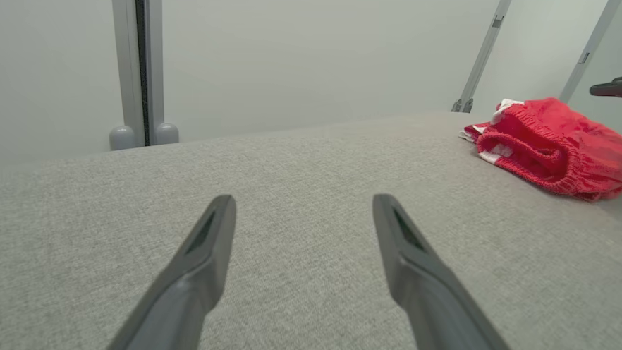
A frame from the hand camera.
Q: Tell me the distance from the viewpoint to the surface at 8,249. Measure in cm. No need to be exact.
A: 16 cm
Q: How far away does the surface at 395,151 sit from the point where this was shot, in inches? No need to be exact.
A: 14 in
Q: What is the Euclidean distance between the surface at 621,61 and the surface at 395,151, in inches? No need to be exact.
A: 40 in
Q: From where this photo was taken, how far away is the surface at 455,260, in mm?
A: 205 mm
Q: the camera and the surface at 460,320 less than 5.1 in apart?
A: yes
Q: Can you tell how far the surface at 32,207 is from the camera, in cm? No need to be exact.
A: 19 cm
